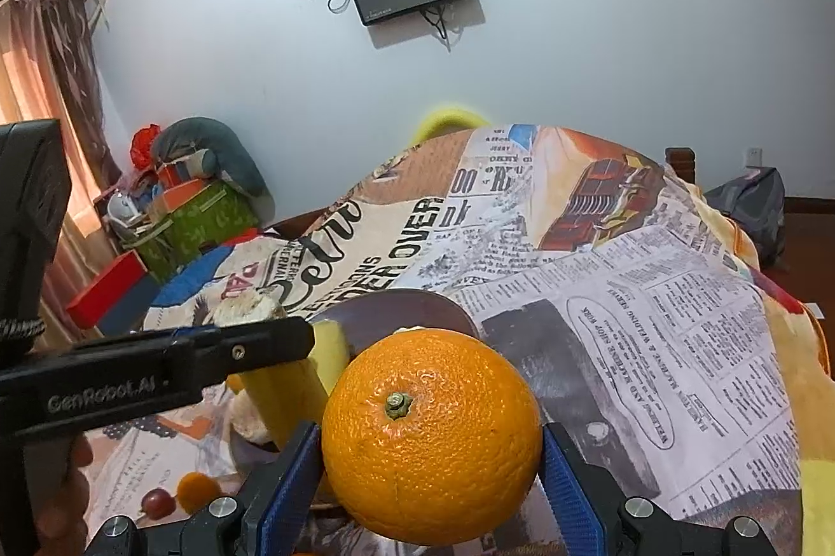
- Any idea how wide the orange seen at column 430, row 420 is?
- Maybe 60 mm.
